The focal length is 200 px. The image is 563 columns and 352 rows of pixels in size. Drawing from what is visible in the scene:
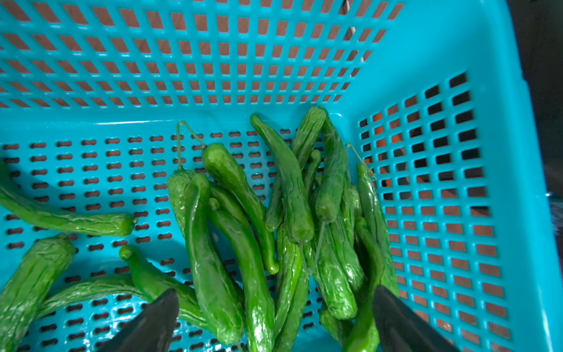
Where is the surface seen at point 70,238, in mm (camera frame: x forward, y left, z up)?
(142, 149, -39)

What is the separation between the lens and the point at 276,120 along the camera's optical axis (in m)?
0.179

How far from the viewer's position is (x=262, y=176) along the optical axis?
17.6 cm

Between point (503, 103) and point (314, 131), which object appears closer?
point (503, 103)

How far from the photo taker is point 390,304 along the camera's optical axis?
0.080m

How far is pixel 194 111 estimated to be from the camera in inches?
6.24

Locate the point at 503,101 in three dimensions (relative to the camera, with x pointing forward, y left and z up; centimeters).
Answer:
(10.3, -11.8, 3.9)

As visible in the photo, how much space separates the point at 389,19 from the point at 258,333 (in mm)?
193

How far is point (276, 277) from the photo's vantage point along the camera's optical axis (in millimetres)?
156

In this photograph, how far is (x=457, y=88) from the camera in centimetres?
11.7

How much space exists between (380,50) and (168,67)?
13.9 centimetres

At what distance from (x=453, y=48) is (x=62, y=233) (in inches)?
10.31

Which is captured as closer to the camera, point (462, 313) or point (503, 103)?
point (503, 103)

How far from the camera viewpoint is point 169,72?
124mm

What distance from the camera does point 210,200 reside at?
14.2 centimetres

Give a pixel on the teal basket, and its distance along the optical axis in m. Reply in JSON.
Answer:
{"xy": [426, 45], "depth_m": 0.123}

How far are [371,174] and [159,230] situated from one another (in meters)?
0.179
